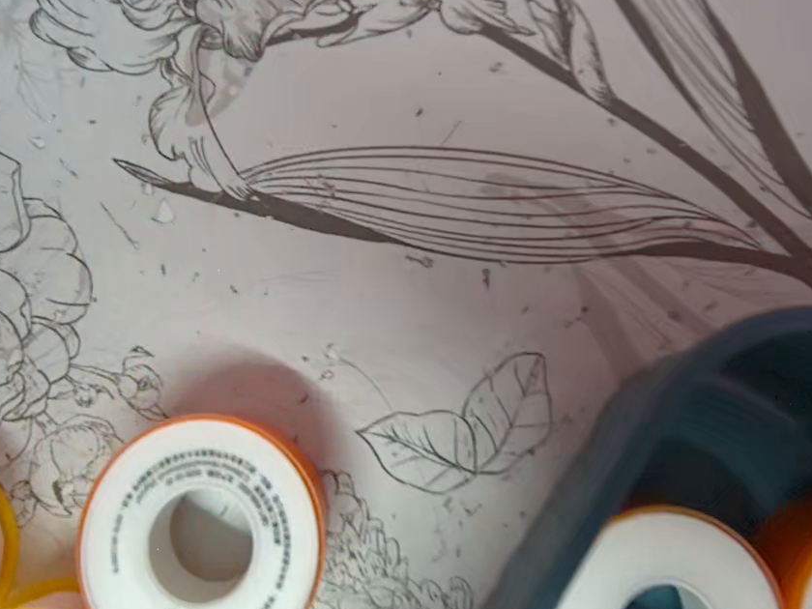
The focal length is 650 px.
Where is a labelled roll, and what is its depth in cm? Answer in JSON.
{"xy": [167, 533], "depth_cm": 20.4}
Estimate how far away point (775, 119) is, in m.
0.229
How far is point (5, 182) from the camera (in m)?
0.219
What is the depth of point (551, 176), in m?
0.225
